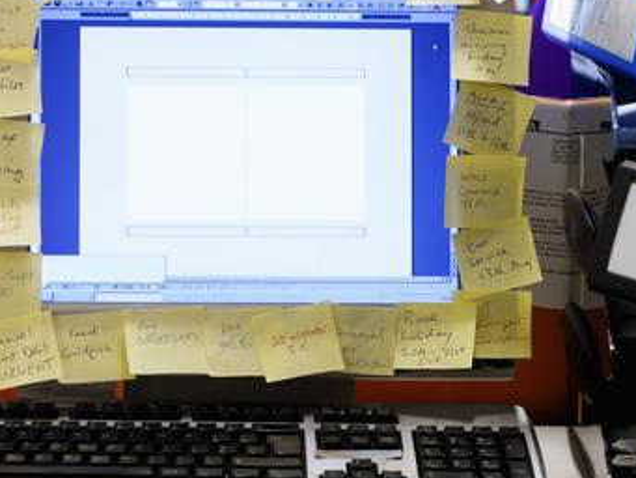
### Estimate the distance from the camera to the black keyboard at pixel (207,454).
It's about 1.95 m away.

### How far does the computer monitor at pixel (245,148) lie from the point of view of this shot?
Depth: 2.03 m.

